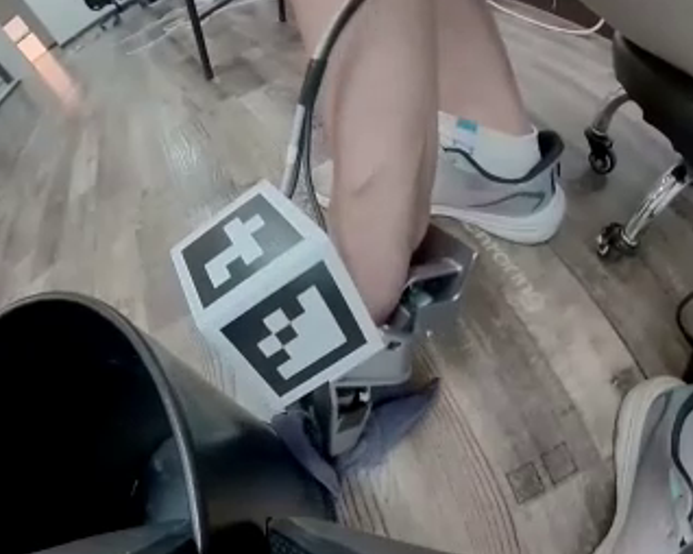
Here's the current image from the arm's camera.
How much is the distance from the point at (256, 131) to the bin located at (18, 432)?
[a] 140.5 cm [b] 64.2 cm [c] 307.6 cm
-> [b]
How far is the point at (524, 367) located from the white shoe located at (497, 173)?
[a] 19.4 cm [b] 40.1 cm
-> [a]
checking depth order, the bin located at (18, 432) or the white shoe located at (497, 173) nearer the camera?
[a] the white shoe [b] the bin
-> [b]
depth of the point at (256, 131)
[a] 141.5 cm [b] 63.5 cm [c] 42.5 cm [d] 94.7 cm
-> [b]
